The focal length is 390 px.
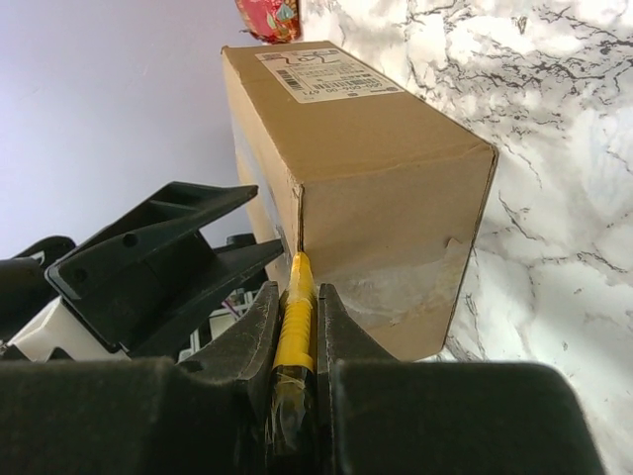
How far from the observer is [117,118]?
0.709 metres

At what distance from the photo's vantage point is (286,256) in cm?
23.3

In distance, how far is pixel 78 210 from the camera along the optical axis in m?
0.774

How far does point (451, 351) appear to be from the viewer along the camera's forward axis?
0.892 feet

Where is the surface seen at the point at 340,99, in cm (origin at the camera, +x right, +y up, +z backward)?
(1.4, 8.8, -24.5)

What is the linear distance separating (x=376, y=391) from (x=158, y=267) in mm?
262

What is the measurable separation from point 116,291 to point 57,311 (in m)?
0.033

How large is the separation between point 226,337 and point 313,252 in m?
0.100

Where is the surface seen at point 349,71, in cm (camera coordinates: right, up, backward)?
(2.3, 12.7, -29.3)

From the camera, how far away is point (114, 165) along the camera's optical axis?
2.464 feet

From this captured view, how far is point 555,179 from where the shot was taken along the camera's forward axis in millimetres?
163

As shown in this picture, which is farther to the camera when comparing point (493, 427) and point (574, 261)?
point (574, 261)

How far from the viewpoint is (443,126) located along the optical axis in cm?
21.2

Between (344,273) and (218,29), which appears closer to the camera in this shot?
(344,273)

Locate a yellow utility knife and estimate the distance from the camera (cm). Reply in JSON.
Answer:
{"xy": [296, 327], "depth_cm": 10.7}

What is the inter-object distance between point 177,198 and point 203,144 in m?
0.552

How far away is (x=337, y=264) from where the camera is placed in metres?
0.201

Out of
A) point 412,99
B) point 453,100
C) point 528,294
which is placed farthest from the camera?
point 412,99
